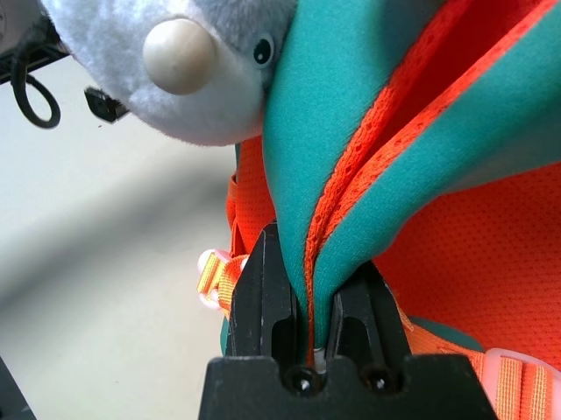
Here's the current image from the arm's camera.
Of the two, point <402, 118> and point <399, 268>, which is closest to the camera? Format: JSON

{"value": "point <402, 118>"}

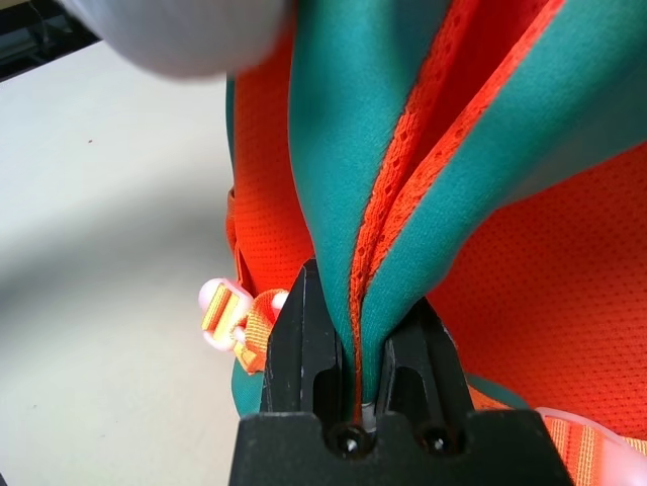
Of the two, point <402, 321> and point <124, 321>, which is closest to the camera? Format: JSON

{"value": "point <402, 321>"}

